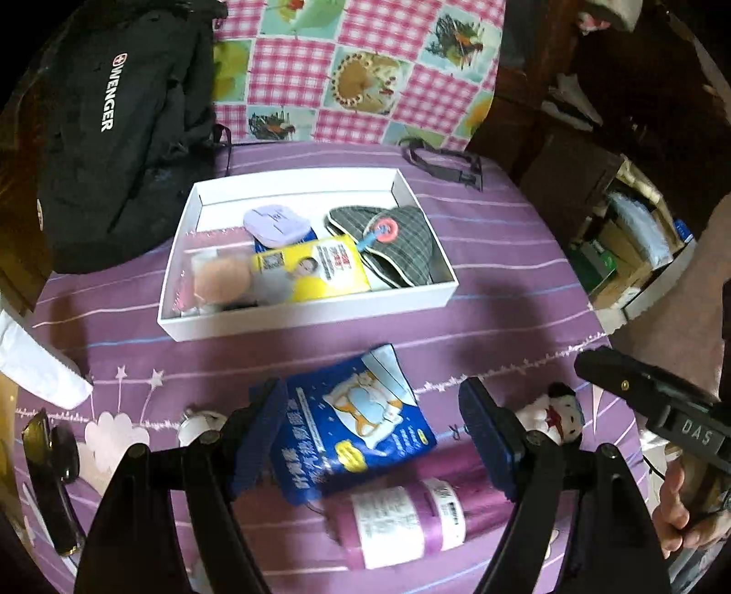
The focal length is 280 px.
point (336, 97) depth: 0.355 metres
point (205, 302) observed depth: 0.207 metres
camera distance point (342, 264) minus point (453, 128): -0.187 metres
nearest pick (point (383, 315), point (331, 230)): point (383, 315)
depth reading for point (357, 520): 0.123 metres
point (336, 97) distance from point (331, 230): 0.260 metres
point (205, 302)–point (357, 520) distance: 0.199 metres
